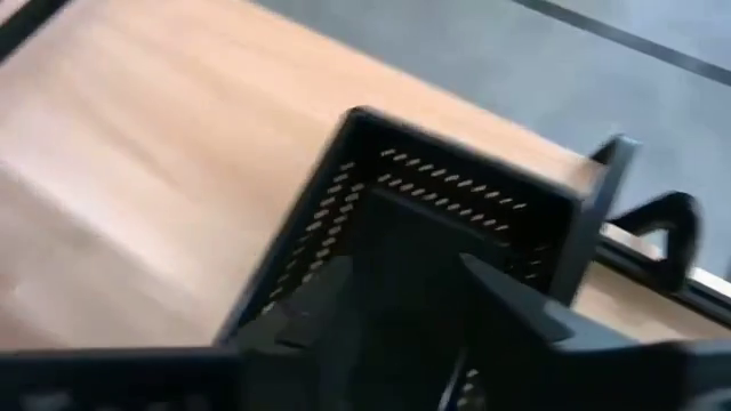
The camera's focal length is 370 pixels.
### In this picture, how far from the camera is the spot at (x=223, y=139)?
roughly 0.244 m

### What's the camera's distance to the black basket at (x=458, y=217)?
roughly 0.208 m

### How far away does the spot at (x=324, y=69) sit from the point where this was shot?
roughly 0.261 m

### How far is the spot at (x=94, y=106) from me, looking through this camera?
roughly 0.254 m

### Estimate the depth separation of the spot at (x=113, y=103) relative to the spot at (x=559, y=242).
roughly 0.085 m

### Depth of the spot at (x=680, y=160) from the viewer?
roughly 1.370 m

